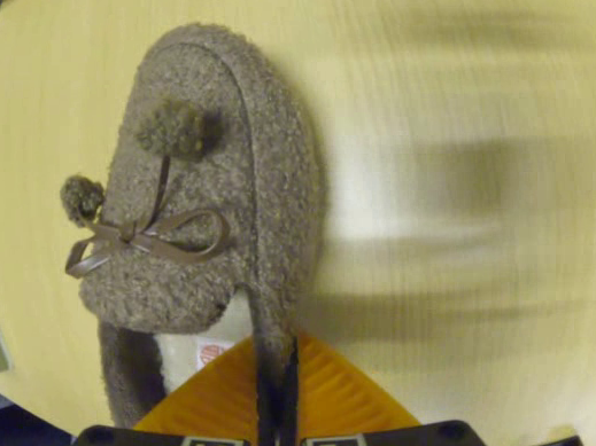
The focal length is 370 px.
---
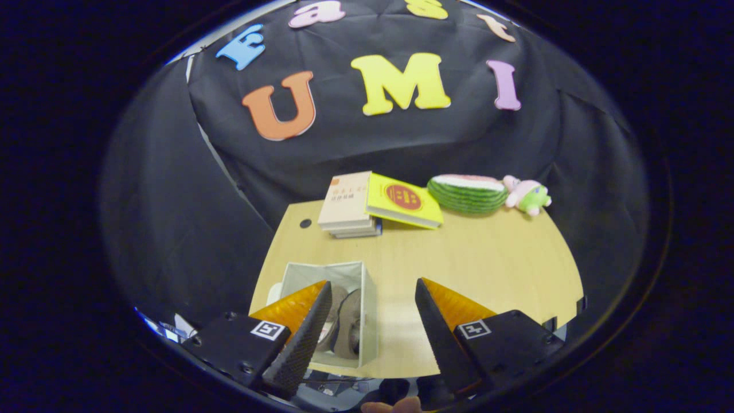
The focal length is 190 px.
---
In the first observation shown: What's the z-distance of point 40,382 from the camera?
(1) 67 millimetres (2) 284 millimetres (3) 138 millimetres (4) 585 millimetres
(2)
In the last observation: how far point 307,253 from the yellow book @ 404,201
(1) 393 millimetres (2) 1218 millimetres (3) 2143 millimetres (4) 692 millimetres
(1)
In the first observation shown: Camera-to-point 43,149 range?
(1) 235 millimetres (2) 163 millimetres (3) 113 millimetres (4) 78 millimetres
(1)
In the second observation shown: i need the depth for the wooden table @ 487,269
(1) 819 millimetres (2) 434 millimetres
(2)
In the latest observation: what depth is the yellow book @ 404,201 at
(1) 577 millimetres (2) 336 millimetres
(1)
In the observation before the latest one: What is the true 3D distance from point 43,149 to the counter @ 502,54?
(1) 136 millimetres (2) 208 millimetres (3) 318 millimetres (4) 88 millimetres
(3)
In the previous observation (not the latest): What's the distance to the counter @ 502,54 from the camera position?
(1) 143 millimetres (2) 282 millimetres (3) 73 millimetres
(1)
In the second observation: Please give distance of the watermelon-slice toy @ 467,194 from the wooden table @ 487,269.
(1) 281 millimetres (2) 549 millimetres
(1)
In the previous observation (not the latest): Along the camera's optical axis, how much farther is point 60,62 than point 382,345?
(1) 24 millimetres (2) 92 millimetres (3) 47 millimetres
(3)
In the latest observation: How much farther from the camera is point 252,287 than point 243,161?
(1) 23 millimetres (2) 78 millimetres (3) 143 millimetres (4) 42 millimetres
(3)
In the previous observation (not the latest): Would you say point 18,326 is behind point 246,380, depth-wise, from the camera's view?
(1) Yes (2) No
(1)
